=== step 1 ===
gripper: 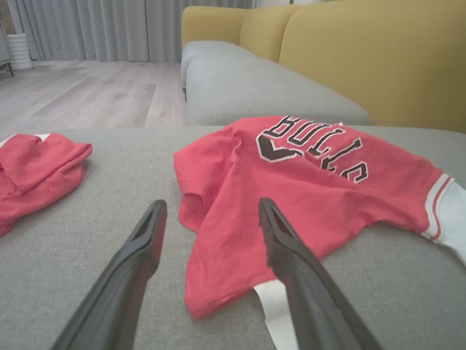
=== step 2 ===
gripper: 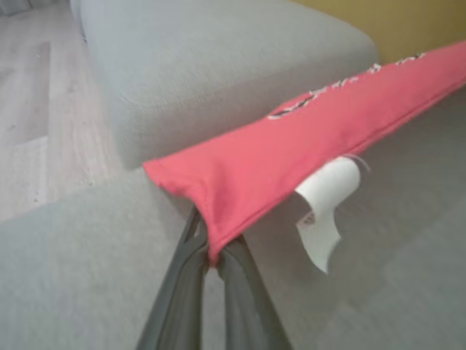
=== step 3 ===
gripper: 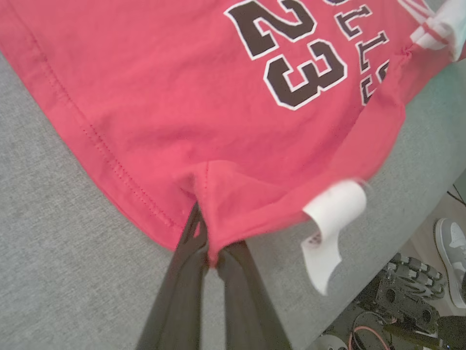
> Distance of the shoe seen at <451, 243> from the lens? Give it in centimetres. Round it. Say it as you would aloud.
Seventy-one centimetres.
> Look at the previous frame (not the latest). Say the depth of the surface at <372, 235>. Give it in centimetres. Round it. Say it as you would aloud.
Fifteen centimetres.
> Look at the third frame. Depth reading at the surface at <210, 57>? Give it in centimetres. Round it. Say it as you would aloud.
Seventeen centimetres.
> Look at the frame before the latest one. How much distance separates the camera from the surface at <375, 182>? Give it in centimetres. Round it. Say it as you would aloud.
Nineteen centimetres.
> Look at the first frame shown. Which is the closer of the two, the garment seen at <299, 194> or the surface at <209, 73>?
The garment seen at <299, 194>.
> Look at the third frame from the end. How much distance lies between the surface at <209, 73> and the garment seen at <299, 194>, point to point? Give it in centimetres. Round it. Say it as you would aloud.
Ninety-two centimetres.
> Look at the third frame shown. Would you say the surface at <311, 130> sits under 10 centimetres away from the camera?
No.
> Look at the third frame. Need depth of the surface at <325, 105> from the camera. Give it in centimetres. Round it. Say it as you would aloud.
Twenty centimetres.
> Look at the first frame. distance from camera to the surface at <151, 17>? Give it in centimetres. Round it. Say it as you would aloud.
Three hundred eighteen centimetres.
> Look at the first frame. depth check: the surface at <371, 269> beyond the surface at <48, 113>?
No.
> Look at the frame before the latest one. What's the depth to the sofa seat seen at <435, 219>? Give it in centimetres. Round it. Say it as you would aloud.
Sixteen centimetres.
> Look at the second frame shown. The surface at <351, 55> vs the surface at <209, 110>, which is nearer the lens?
The surface at <209, 110>.
